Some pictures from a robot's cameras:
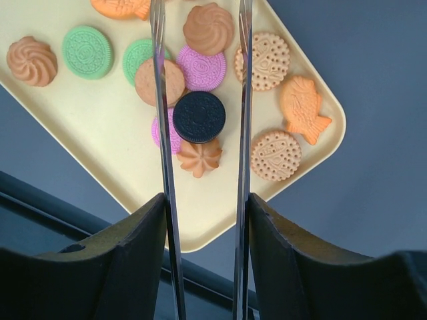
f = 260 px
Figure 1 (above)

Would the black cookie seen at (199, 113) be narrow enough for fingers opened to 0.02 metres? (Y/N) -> N
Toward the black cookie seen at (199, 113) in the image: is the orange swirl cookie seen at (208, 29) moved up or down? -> down
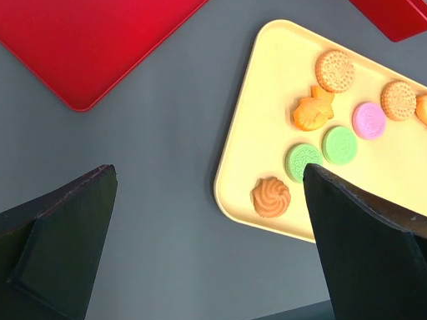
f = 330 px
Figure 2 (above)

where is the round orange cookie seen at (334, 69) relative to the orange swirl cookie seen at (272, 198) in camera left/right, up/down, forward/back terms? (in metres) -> 0.078 metres right; 0.139 metres up; 0.035 metres forward
